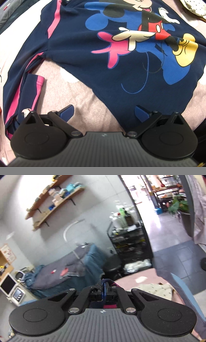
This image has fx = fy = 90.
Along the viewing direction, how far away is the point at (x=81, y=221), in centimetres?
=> 135.4cm.
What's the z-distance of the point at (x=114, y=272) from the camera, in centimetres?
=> 117.8cm.
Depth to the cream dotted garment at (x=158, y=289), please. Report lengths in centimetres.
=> 33.2cm.
